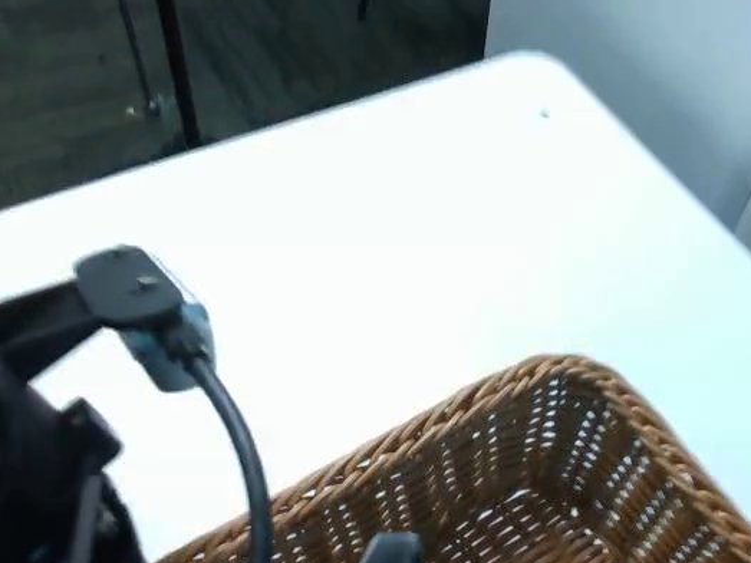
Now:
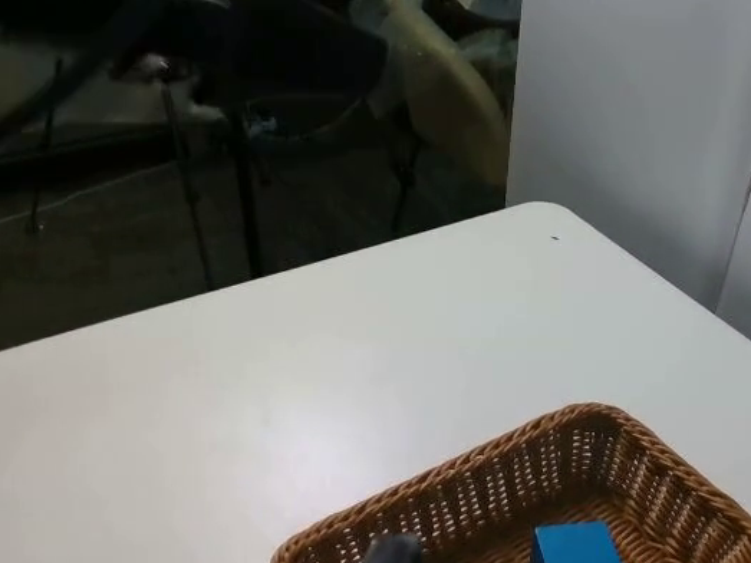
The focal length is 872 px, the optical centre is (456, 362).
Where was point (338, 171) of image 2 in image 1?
out of view
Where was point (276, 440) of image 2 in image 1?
[161, 415]
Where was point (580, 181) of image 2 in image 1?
[584, 23]
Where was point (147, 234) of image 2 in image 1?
[72, 8]
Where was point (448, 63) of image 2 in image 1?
out of view
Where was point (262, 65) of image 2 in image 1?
moved
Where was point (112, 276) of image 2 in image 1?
[32, 60]
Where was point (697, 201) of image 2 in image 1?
[733, 79]
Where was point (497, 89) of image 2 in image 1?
out of view
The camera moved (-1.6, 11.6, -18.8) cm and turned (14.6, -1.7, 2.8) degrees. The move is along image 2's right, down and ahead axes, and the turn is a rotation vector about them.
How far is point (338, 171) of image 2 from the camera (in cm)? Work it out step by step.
In image 1: out of view, so can't triangulate
Depth by eye ≈ 283.3 cm
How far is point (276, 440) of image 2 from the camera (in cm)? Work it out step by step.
In image 1: (161, 415)
Lens distortion: small
With the camera's turn undone = (161, 415) rotated by (-14.6, 1.7, -2.8) degrees = (184, 660)
Parallax in y = 660 − 440 = 220 px
Pixels from centre = 660 − 362 = 298 px
Depth = (focal length × move down − pixels from centre × move ahead) ÷ parallax = (872 × 11.6 − 298 × (-18.8)) ÷ 220 = (10115.2 − (-5602.4)) ÷ 220 = 15717.6 ÷ 220 = 71.4 cm
